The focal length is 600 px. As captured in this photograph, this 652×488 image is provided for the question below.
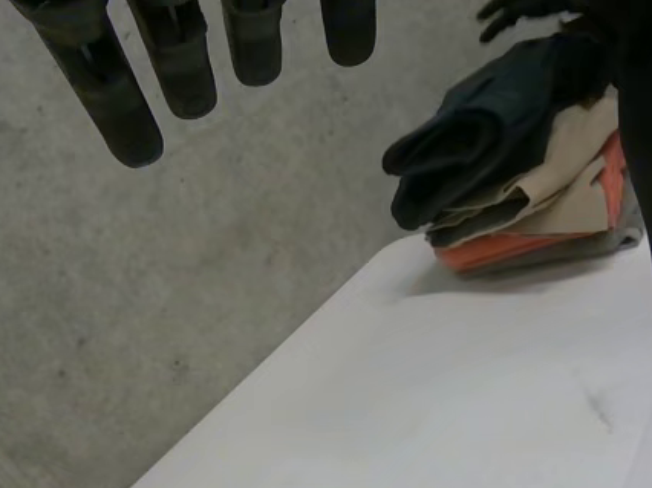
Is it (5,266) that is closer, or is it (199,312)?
(5,266)

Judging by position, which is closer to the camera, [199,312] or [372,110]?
[199,312]

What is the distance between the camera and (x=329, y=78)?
1010mm

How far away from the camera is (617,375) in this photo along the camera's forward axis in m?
0.43

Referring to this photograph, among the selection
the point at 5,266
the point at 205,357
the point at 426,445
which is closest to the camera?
the point at 426,445

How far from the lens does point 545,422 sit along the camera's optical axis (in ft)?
1.39

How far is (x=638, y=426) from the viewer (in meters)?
0.38

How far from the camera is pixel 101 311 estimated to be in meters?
0.70

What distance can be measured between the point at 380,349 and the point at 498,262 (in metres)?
0.17

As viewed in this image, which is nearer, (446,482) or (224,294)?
(446,482)

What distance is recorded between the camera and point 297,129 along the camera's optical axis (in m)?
0.94

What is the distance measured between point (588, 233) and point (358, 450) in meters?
0.32

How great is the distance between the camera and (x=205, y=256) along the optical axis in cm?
80.6

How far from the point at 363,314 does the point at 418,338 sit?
15.7 centimetres

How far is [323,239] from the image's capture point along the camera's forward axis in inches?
37.24

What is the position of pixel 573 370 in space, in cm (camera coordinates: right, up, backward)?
(19.8, -10.2, -46.2)

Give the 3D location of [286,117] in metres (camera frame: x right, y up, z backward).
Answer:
(-0.057, 0.191, -0.934)

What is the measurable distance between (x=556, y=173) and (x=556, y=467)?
0.980ft

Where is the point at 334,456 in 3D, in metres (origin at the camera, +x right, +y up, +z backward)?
(0.007, -0.190, -0.522)

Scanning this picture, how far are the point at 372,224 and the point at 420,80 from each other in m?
0.34

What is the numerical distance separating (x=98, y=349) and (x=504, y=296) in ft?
1.50

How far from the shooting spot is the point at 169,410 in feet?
2.41

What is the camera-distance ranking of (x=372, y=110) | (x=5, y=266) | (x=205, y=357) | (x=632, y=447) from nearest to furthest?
(x=632, y=447), (x=5, y=266), (x=205, y=357), (x=372, y=110)
